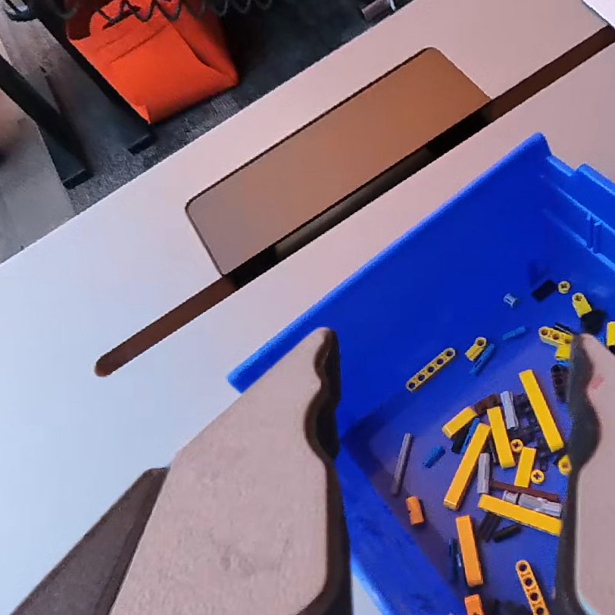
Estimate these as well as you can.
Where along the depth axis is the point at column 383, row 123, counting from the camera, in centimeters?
52.9 centimeters.

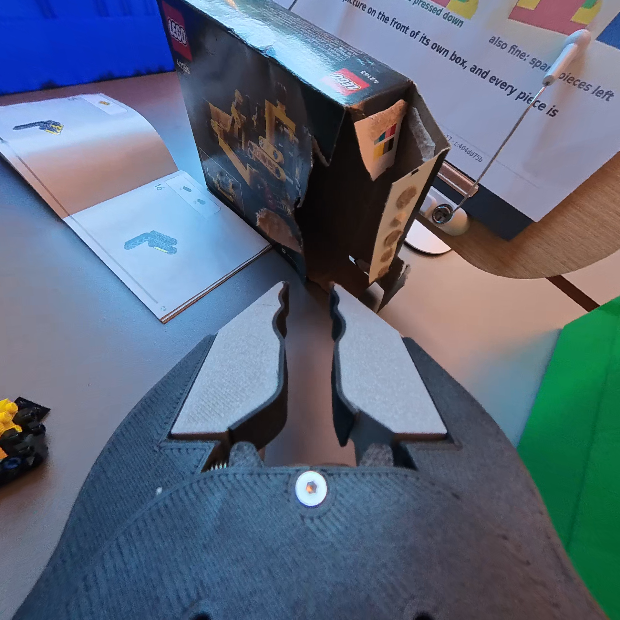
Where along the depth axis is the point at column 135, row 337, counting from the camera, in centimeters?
16.3 centimeters.

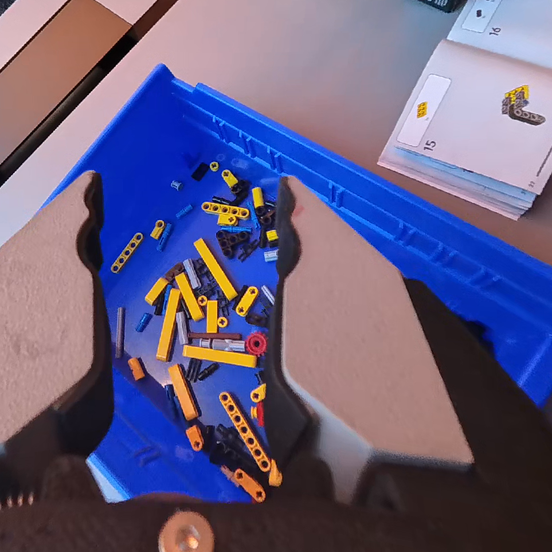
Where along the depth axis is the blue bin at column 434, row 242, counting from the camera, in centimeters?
27.6 centimeters.

